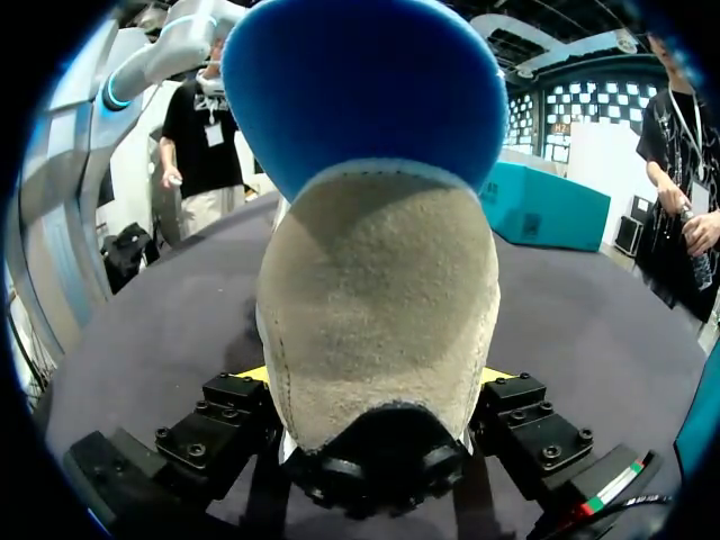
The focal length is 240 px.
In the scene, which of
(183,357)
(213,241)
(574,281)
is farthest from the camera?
(213,241)

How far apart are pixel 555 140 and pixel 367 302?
22.833ft

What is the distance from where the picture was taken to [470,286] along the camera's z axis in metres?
0.056

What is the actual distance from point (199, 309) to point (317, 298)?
0.712 ft

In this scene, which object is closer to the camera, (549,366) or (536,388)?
(536,388)

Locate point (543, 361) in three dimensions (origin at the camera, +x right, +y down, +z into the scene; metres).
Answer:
(0.134, 0.068, 0.145)

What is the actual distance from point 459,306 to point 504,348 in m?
0.143

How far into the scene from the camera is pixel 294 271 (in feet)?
0.177

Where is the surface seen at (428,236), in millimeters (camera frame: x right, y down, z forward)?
(12, -9, 51)

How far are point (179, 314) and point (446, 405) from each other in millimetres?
254

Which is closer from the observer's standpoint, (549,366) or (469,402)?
(469,402)

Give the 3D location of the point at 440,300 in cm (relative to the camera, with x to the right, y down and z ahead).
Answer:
(1.5, 0.6, 5.4)

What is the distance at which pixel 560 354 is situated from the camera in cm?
14.7

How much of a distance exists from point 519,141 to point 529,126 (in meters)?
0.567

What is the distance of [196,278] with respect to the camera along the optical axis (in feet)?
0.799

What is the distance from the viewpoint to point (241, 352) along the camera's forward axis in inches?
5.98

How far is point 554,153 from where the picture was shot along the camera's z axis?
4143 millimetres

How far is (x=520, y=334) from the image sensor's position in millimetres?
174

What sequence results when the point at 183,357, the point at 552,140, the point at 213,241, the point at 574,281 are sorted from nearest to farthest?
1. the point at 183,357
2. the point at 574,281
3. the point at 213,241
4. the point at 552,140

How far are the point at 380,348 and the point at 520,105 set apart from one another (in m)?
7.523

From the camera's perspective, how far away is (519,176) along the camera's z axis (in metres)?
0.320

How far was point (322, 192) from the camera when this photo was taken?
5.1 cm

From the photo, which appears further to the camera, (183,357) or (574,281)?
(574,281)
